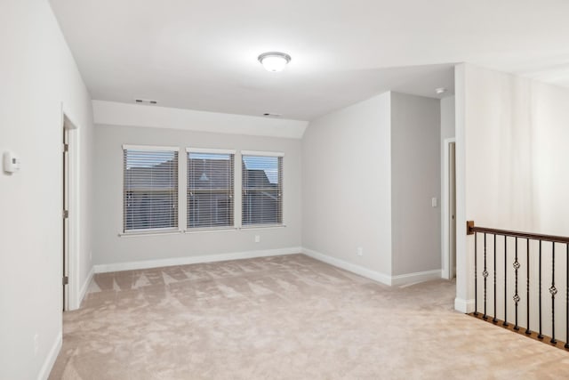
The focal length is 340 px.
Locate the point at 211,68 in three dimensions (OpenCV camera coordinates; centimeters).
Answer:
(-81, -134, 372)

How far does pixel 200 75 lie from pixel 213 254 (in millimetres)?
3356

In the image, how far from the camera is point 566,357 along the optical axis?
2605 mm

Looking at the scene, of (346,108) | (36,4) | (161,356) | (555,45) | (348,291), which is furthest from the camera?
(346,108)

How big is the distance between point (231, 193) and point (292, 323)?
137 inches

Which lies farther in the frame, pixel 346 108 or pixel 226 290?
pixel 346 108

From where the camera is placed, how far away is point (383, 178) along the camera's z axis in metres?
4.71

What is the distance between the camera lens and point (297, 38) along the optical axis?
2980mm

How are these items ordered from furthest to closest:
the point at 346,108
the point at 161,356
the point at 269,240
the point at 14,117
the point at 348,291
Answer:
the point at 269,240 > the point at 346,108 > the point at 348,291 > the point at 161,356 > the point at 14,117

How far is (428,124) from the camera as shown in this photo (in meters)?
4.90

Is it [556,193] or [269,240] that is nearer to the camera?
[556,193]

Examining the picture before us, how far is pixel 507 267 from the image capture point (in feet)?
12.4

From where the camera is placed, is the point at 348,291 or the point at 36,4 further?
the point at 348,291

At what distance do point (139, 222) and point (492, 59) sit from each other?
5426 mm

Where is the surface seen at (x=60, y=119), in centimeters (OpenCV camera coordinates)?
(-189, -59, 284)

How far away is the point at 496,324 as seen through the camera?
3232 mm

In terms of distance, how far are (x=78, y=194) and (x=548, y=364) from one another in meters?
4.63

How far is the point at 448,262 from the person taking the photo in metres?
4.91

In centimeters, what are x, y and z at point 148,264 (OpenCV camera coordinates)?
(-227, 125, 564)

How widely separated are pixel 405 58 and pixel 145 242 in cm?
473

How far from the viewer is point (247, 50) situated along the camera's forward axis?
3.24 metres

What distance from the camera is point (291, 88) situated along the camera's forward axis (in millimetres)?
4484

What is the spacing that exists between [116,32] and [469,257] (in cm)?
401
